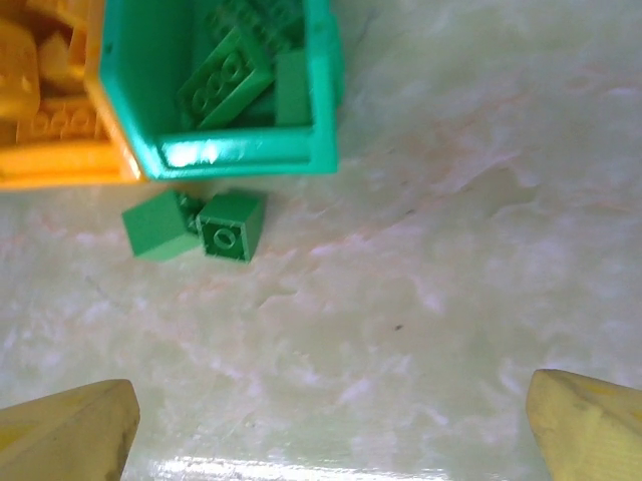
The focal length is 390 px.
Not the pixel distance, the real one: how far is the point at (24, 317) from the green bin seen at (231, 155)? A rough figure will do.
205 mm
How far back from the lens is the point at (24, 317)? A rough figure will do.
285 mm
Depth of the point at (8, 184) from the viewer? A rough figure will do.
260 mm
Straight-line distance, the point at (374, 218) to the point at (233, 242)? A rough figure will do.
90 mm
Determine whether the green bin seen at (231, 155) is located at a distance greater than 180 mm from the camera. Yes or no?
yes
